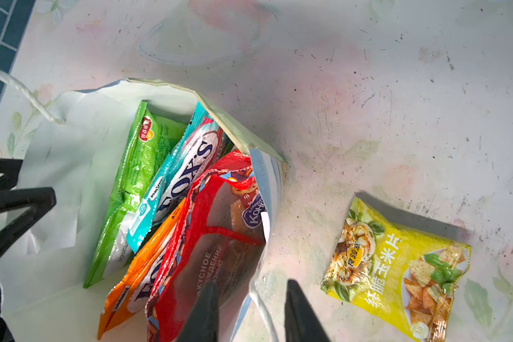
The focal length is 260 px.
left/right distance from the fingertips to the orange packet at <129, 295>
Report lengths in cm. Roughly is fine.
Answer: Left by 10cm.
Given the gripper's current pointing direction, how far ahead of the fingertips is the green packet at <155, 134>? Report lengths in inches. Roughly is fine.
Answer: Roughly 6in.
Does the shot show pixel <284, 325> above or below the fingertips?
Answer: Below.
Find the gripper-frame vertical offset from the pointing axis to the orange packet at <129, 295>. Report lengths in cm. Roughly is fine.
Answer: Down by 12cm.
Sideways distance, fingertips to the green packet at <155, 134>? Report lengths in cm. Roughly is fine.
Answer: Left by 8cm.
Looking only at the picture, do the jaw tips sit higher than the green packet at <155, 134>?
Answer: No.
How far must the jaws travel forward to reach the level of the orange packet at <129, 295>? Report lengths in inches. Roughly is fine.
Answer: Roughly 3in.
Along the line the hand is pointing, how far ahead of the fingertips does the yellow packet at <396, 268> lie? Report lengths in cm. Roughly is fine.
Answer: Roughly 17cm.
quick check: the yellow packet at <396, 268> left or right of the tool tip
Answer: Right.
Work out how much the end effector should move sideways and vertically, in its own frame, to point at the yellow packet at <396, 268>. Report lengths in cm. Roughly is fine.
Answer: Right by 19cm, down by 19cm.
